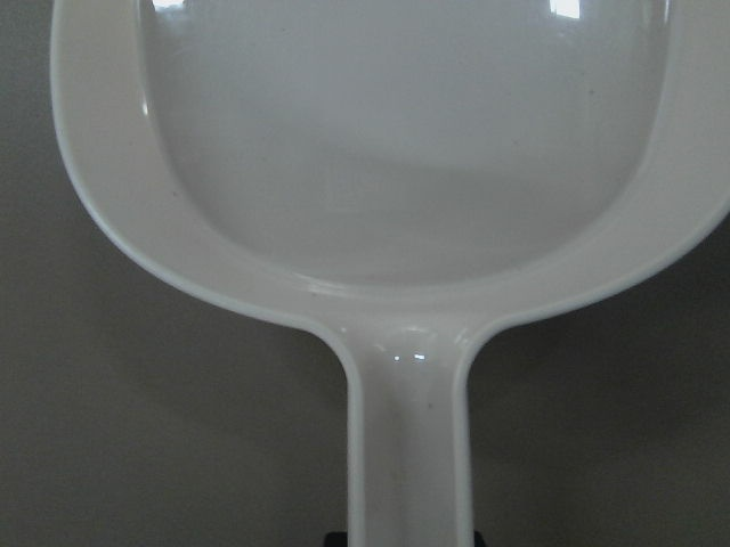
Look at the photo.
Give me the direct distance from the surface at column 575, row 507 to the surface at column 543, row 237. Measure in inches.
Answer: 4.3 in
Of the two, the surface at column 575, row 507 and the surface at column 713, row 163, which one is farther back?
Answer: the surface at column 575, row 507
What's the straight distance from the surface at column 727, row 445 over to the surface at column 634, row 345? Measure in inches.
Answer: 2.0 in
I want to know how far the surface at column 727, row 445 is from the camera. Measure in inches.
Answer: 8.1 in
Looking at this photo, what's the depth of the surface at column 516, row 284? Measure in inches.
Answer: 6.6 in
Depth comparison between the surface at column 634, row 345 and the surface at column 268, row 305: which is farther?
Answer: the surface at column 634, row 345
